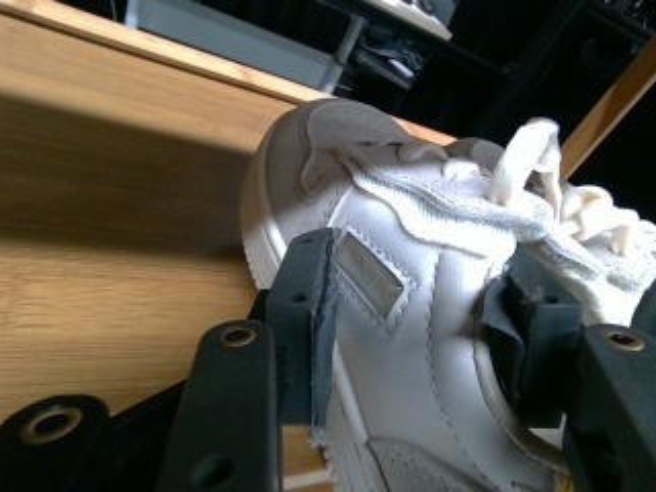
The point at (546, 445) and the shelf board at (87, 236) differ in depth, and the closer of them is the point at (546, 445).
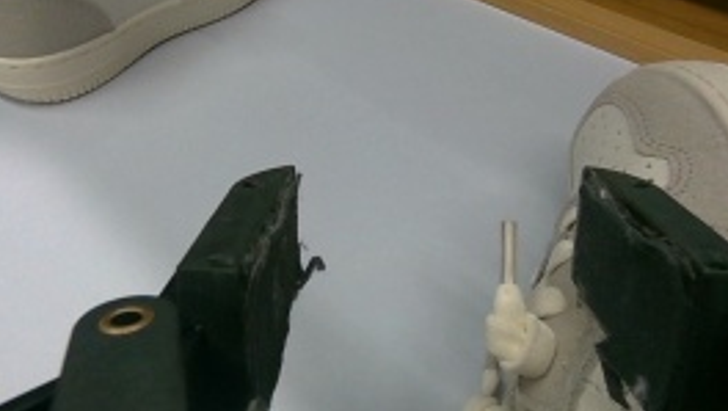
The point at (550, 53) and the matching shoe at (712, 186) differ in depth, and the closer of them is the matching shoe at (712, 186).
